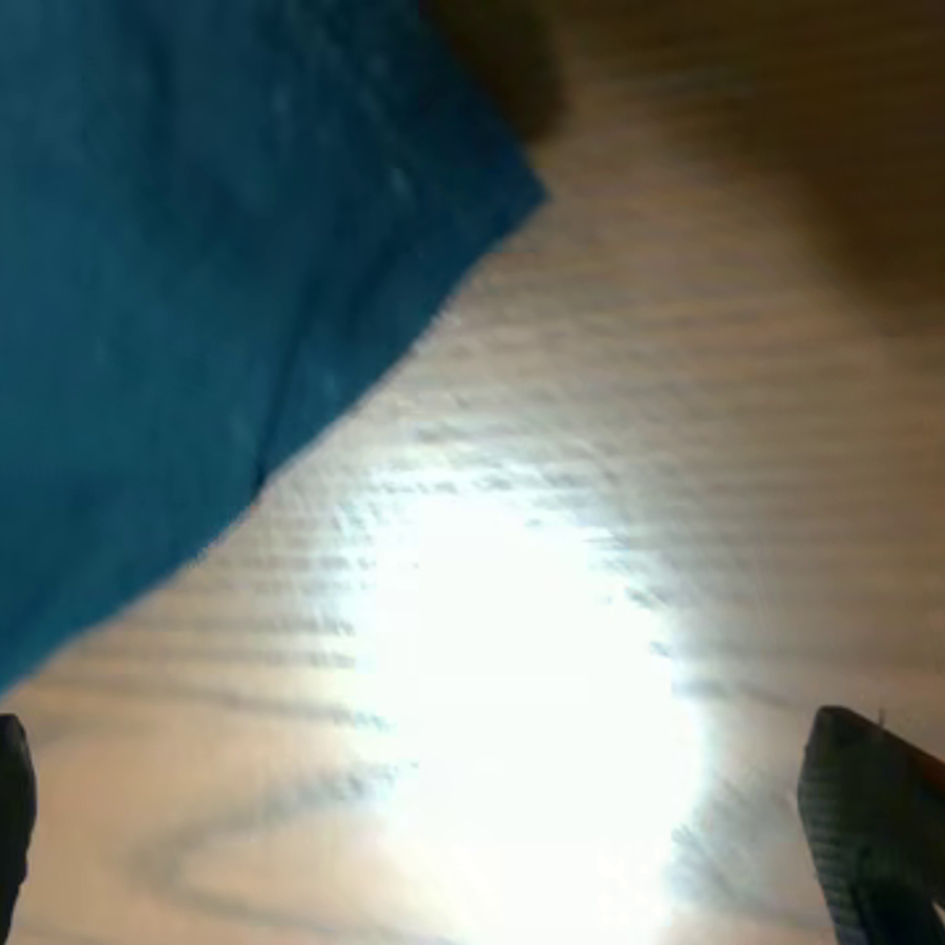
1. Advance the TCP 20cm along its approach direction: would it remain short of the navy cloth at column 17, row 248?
No
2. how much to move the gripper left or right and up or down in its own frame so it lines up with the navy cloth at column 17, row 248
It's 8.3cm to the left and 4.0cm up.
